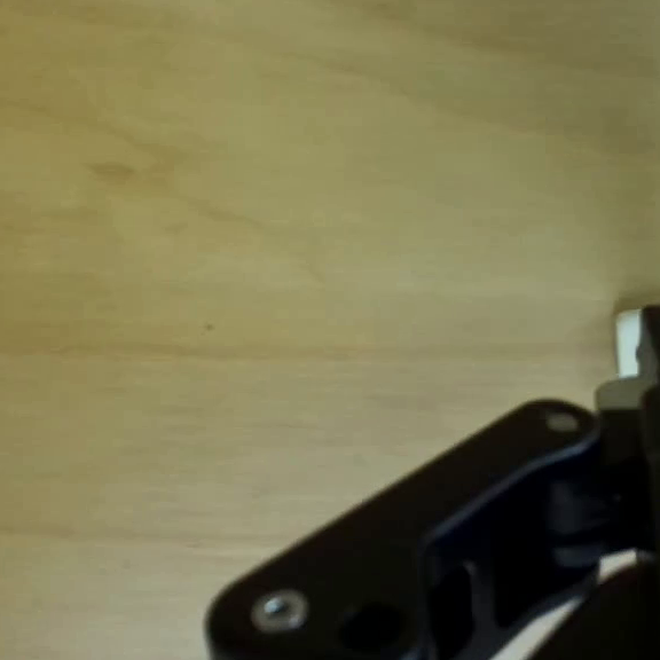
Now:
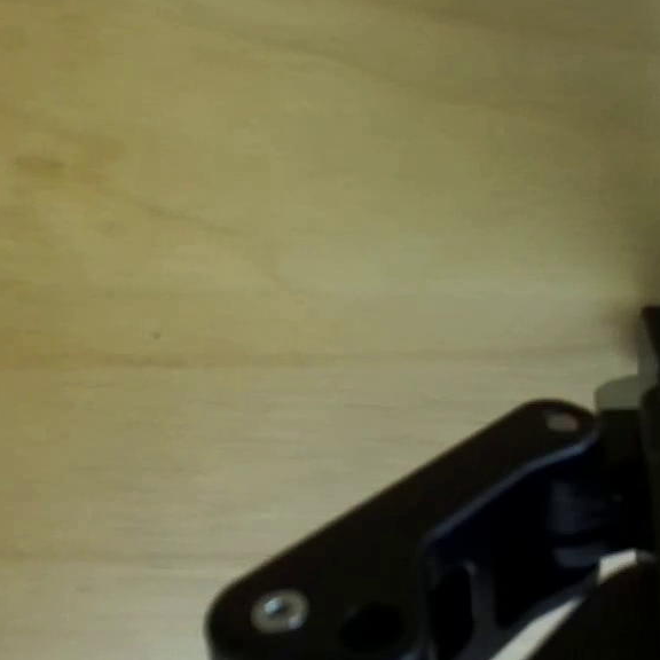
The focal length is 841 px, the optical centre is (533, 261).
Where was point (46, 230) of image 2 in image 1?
[114, 230]
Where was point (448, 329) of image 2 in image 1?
[472, 327]
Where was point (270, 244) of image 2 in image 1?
[315, 246]
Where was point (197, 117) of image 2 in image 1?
[256, 130]
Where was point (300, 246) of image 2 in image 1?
[342, 249]
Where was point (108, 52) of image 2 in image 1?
[180, 71]
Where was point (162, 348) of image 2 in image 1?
[211, 340]
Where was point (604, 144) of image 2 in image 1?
[618, 162]
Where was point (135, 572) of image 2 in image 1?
[173, 551]
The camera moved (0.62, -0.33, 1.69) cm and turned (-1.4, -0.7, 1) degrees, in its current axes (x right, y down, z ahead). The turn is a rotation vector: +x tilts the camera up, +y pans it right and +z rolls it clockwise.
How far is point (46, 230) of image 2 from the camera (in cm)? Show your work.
Same point in image 1: (114, 230)
Lens distortion: small
With the camera's turn undone = (114, 230) rotated by (1.4, 0.7, -1) degrees = (126, 217)
Disparity in x = 126 - 46 = 80 px
Pixels from centre = 126 - 533 = -407 px
Depth = (focal length * move right - pixels from centre * move ahead) / disparity = (841 * 0.62 - (-407) * 1.69) / 80 = (521.42 - (-687.83)) / 80 = 1209.25 / 80 = 15.1 cm
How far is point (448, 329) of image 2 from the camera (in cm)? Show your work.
Same point in image 1: (472, 327)
Lens distortion: small
With the camera's turn undone = (472, 327) rotated by (1.4, 0.7, -1) degrees = (483, 307)
Disparity in x = 483 - 448 = 35 px
Pixels from centre = 483 - 533 = -50 px
Depth = (focal length * move right - pixels from centre * move ahead) / disparity = (841 * 0.62 - (-50) * 1.69) / 35 = (521.42 - (-84.5)) / 35 = 605.92 / 35 = 17.3 cm
